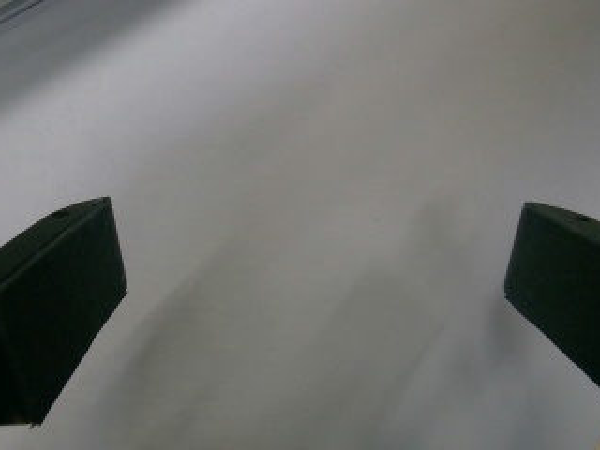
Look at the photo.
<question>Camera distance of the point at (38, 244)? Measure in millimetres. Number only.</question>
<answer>66</answer>
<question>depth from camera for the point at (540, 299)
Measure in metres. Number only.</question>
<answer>0.087</answer>
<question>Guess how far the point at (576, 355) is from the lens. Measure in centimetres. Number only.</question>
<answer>7.9</answer>
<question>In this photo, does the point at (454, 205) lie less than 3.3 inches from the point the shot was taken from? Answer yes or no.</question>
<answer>no</answer>
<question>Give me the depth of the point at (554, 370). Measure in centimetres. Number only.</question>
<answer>11.1</answer>
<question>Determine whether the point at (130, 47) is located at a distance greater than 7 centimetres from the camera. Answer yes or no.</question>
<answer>yes</answer>
